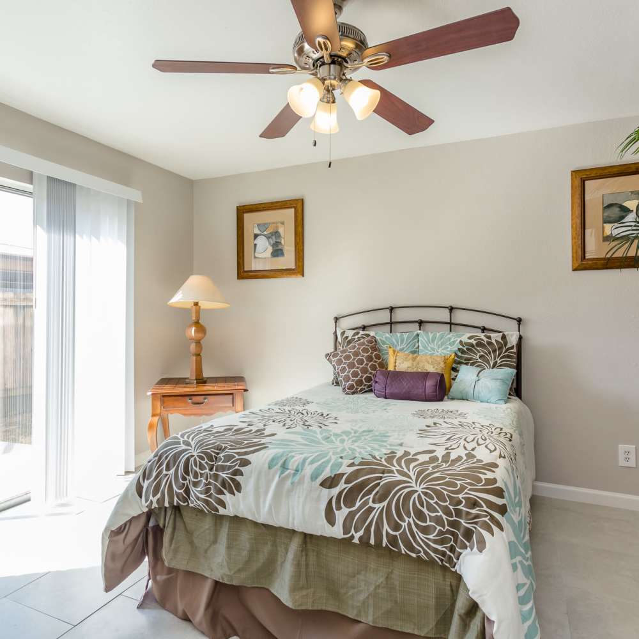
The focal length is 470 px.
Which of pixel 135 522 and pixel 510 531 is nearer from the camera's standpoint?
pixel 510 531

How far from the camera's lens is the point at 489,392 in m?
2.55

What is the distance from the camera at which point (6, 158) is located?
2.59 metres

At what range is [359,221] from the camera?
3.56 m

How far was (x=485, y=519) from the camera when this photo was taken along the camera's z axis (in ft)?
4.16

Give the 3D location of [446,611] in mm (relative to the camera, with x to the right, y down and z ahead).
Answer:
(361, 825, 1315)

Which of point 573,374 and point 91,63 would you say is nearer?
point 91,63

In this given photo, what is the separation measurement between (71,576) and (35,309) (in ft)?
5.09

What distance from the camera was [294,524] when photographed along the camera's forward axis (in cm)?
152

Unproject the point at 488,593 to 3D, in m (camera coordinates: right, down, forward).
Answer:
(0.43, 0.70, 1.18)

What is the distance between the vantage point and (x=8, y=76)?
2.35m

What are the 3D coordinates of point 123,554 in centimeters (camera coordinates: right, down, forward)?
(-75, 90, 179)

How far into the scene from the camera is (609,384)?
2.87 m

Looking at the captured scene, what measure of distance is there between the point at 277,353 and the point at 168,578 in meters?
2.18

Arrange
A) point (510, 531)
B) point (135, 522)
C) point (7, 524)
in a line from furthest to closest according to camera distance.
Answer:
point (7, 524), point (135, 522), point (510, 531)

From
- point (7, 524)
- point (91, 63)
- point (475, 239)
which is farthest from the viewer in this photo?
point (475, 239)

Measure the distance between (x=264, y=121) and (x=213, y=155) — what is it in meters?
0.79

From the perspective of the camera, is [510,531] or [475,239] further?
[475,239]

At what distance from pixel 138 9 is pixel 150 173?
6.49 feet

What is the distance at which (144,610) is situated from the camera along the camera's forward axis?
1.84 meters

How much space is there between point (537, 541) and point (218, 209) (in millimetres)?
3386

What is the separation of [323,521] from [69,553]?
5.30 feet

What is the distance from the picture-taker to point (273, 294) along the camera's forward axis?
3.88 meters
